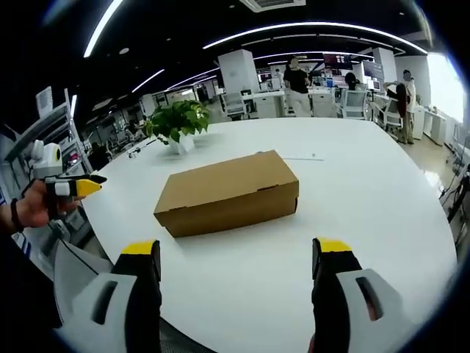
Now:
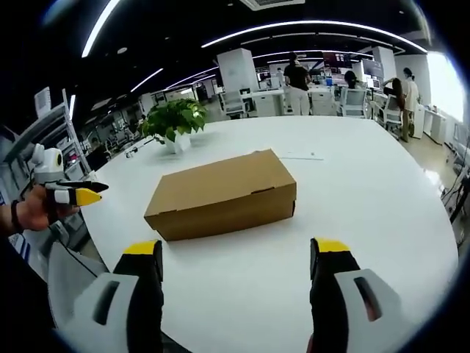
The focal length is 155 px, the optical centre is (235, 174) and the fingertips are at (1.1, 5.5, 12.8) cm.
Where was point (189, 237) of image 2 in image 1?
[196, 233]
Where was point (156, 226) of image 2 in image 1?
[165, 222]
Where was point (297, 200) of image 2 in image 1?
[299, 197]
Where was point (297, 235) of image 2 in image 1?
[300, 231]
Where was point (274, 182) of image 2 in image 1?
[278, 180]
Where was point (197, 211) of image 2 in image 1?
[205, 208]
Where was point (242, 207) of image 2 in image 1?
[248, 204]
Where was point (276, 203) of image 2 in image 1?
[280, 200]
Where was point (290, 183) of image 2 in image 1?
[293, 181]
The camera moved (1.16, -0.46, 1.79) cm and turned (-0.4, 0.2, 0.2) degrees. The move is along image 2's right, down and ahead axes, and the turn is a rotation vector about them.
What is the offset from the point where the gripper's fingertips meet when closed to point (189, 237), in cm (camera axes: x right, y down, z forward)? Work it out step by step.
Match in image 1: (196, 233)
Lens distortion: small
Corrected for the turn = (196, 233) rotated by (0.4, -0.2, -0.2) degrees = (196, 232)
Parallax in x = 196 - 189 = 7 px, too small to triangulate
Depth ≈ 30.6 cm
Right of the camera ≈ -10.1 cm
Down from the camera ≈ 13.9 cm
From the fingertips = (right, down, depth) - fingertips = (-10.1, 13.9, 30.6) - (1.1, 5.5, 12.8) = (-11.2, 8.4, 17.8) cm
If I closed now, would that point be between the fingertips? no
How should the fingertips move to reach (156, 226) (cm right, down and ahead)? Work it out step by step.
Match in image 1: (165, 222)
Lens distortion: too large to triangulate
Depth ≈ 27.8 cm
Right of the camera ≈ -16.3 cm
Down from the camera ≈ 10.8 cm
From the fingertips = (right, down, depth) - fingertips = (-16.3, 10.8, 27.8) - (1.1, 5.5, 12.8) = (-17.4, 5.3, 15.0) cm
If I closed now, would that point be between the fingertips? no
